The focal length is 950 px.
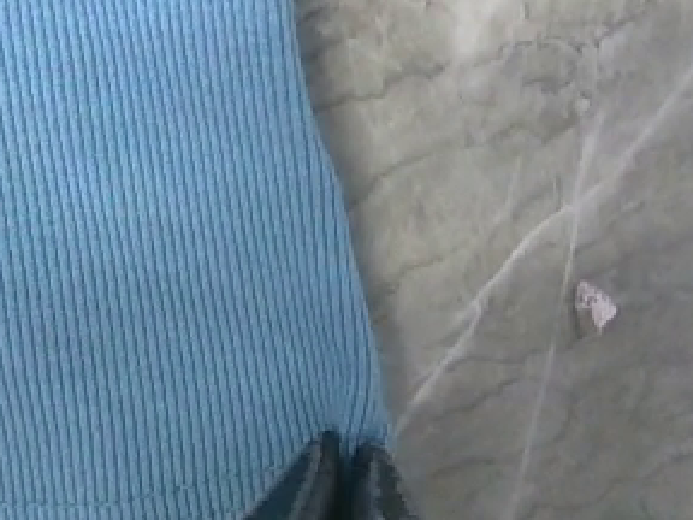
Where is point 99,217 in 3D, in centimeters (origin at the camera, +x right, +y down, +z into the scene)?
(-3.6, -0.6, 14.2)

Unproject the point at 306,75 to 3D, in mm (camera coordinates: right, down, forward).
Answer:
(-6, -26, 140)

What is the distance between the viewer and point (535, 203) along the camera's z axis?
0.477 ft

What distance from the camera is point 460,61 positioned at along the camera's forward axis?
140 mm

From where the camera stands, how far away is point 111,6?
0.136m

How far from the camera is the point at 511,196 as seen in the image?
0.145 m

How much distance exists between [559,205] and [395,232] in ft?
0.084

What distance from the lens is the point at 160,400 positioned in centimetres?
14.8

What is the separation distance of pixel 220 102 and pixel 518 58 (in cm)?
4.4

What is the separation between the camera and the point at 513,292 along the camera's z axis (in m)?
0.148

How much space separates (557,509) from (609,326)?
0.033 metres

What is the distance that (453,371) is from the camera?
0.151 metres

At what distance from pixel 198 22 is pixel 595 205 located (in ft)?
0.213

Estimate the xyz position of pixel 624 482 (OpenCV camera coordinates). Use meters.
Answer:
(0.048, 0.038, 0.157)

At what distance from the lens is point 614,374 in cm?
15.2

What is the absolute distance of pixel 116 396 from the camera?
0.485 ft

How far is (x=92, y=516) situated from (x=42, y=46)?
7.3 cm

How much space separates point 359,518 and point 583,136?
0.224 feet
